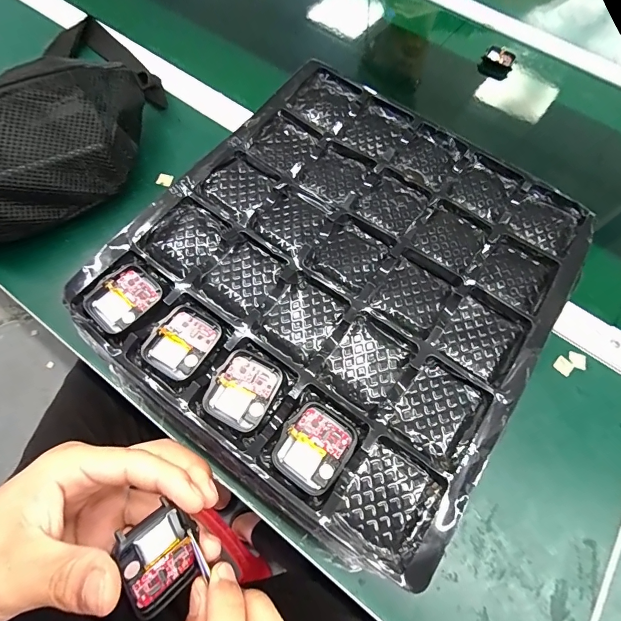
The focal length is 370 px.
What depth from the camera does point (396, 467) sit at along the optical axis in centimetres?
20.8

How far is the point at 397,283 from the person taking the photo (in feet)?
0.811

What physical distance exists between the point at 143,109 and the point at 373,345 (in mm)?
394

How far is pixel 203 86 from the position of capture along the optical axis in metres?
0.498

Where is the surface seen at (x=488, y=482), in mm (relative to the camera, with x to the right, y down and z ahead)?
(149, 144, 306)

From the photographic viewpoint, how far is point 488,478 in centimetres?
30.7

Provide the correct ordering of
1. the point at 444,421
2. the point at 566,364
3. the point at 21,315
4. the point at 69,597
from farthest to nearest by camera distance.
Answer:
the point at 21,315
the point at 566,364
the point at 444,421
the point at 69,597

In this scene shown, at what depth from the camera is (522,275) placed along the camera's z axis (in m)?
0.256

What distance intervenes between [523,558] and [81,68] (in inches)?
23.34

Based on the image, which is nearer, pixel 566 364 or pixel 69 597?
pixel 69 597

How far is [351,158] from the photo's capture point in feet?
0.978

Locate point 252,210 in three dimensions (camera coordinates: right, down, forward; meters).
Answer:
(-0.043, -0.074, 0.271)

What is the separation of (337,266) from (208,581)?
0.627 ft

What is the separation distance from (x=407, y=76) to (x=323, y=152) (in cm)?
103.1

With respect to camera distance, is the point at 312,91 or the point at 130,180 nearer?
the point at 312,91

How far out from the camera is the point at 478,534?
29.2cm

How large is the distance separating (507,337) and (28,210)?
1.389ft

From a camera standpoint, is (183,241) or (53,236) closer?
(183,241)

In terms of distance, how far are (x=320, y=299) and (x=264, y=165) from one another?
0.408 feet

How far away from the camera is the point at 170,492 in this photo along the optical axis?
184 mm

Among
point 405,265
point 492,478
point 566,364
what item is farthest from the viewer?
point 566,364

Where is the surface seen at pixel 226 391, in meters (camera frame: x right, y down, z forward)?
(-0.051, 0.049, 0.220)

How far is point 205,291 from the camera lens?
0.814ft
